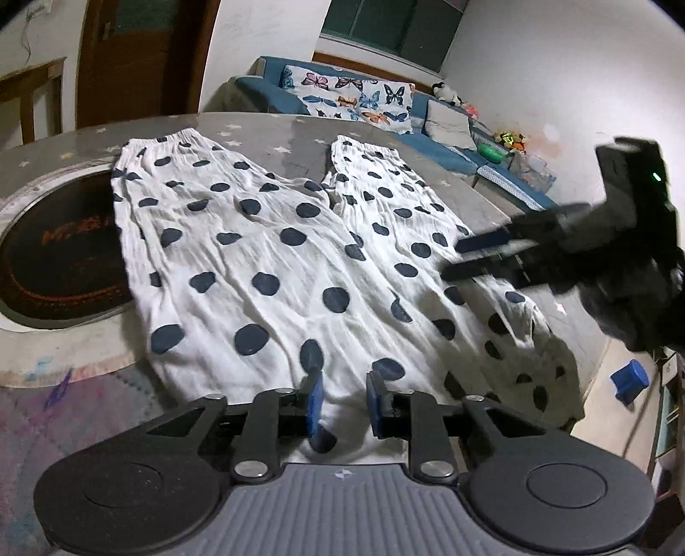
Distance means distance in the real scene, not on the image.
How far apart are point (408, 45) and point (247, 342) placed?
3.788 meters

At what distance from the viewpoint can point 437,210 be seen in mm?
389

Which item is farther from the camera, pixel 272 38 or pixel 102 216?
pixel 272 38

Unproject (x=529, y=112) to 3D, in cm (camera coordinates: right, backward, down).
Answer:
(182.7, -237.8, -186.0)

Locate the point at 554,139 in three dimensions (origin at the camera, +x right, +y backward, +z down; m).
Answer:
(1.992, -2.272, -1.532)

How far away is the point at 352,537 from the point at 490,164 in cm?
298.1

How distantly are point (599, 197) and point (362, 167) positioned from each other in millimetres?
2921

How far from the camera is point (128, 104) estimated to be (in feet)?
4.998

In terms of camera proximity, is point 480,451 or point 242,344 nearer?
point 480,451

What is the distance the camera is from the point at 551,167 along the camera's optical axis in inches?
94.53

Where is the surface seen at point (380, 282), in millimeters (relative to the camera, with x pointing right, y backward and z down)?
(26, -231, -13)

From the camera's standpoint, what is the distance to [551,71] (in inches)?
78.63

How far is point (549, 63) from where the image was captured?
6.472ft

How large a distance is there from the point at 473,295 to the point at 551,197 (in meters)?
3.073

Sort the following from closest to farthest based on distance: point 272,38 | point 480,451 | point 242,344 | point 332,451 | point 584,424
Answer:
point 480,451 < point 332,451 < point 242,344 < point 584,424 < point 272,38

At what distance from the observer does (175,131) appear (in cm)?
38.5

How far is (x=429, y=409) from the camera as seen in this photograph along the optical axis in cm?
8.8

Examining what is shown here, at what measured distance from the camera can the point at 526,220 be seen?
24.7 cm

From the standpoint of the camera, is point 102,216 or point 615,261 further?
point 102,216

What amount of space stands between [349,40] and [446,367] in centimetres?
314.6

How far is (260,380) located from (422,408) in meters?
0.085

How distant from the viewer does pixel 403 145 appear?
0.609 m

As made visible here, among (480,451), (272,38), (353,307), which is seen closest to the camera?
(480,451)
